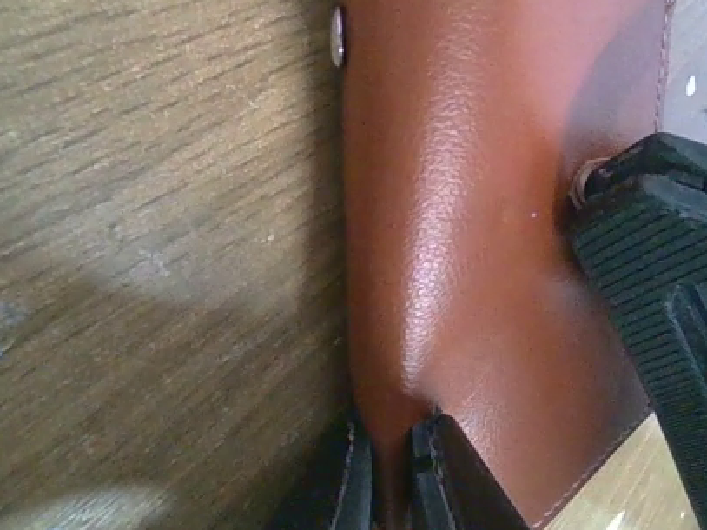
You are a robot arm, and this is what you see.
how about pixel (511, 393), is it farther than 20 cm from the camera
no

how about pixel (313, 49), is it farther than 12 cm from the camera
no

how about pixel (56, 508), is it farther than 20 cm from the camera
no

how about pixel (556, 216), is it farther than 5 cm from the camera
yes

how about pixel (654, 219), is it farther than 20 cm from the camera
no

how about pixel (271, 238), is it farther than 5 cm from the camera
yes

